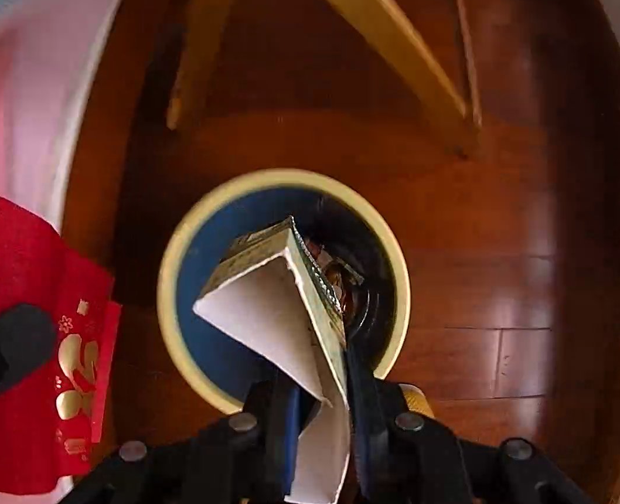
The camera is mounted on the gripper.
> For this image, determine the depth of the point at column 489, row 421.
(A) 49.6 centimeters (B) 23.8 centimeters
A
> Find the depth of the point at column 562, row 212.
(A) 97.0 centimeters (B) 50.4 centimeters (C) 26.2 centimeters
B
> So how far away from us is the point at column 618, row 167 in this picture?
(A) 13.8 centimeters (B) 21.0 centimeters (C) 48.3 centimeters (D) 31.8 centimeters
C
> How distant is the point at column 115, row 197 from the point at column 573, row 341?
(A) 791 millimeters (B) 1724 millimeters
A
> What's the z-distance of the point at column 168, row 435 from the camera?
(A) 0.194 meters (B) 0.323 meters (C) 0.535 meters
C
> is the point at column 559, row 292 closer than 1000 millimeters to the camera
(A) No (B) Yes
B
